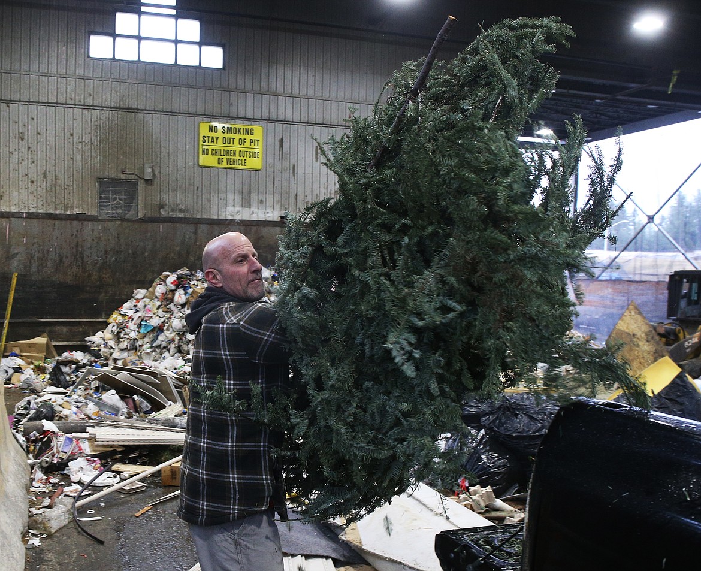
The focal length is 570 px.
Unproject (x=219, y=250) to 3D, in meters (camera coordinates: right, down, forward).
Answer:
(-0.52, -0.14, 2.28)

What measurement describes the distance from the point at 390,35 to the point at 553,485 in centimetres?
1148

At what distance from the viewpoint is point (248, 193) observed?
37.1 ft

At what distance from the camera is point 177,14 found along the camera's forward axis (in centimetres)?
1048

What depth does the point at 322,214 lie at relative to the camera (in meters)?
1.82

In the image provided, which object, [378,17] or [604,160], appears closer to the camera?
[604,160]

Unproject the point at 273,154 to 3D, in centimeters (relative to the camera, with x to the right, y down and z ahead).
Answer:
(-152, -260, 1136)

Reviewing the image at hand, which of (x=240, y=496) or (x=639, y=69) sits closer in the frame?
(x=240, y=496)

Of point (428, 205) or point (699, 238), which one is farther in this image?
point (699, 238)

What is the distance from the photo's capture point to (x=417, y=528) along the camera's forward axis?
365 cm

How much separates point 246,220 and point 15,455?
7095 mm

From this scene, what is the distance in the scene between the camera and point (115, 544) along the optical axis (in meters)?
4.11

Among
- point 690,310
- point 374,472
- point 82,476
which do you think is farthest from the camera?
point 690,310

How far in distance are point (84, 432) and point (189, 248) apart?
5.53m

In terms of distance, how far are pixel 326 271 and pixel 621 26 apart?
12.8m

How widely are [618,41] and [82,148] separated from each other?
11.0 meters

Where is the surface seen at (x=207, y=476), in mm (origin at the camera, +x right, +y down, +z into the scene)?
(-520, 694, 2090)

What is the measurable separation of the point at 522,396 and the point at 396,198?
3861mm

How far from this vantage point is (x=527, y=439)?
15.1 ft

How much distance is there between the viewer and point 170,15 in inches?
413

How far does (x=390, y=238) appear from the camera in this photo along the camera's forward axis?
5.31 ft

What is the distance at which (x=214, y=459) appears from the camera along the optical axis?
82.0 inches

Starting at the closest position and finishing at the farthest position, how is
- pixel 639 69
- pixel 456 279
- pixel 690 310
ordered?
pixel 456 279 → pixel 690 310 → pixel 639 69
